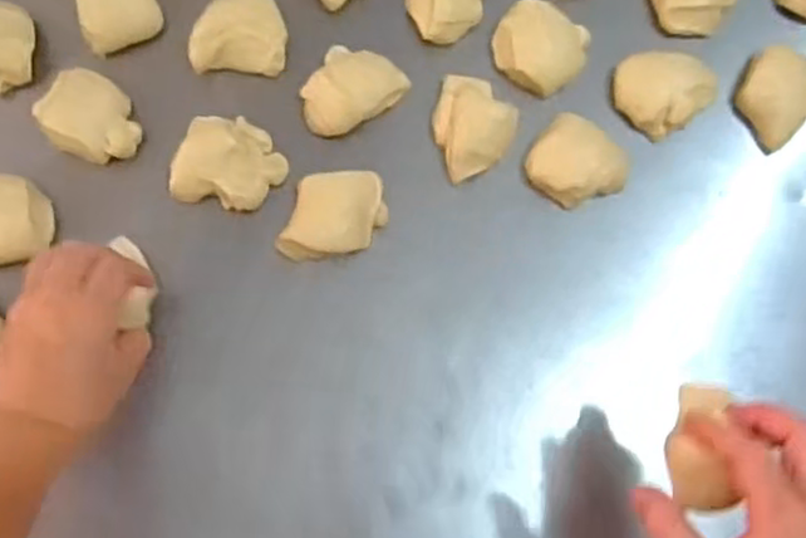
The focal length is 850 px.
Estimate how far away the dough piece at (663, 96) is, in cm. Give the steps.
Edge pixels: (610, 96), (715, 96)
Physical size ~ 7.6 cm
Size in pixels = 715 - 610 = 105 px
Depth = focal length * physical size / size in pixels = 850 * 7.6 / 105 = 61.5 cm
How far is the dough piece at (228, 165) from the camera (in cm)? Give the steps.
Edge pixels: (170, 164), (289, 164)
Physical size ~ 8.3 cm
Size in pixels = 289 - 170 = 119 px
Depth = focal length * physical size / size in pixels = 850 * 8.3 / 119 = 59.3 cm
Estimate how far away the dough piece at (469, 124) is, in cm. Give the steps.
Edge pixels: (458, 75), (458, 185)
Physical size ~ 7.8 cm
Size in pixels = 185 - 75 = 110 px
Depth = focal length * physical size / size in pixels = 850 * 7.8 / 110 = 60.3 cm
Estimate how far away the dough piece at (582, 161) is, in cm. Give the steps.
Edge pixels: (547, 128), (619, 192)
Physical size ~ 6.9 cm
Size in pixels = sqrt((619 - 547)**2 + (192 - 128)**2) = 96 px
Depth = focal length * physical size / size in pixels = 850 * 6.9 / 96 = 61.1 cm
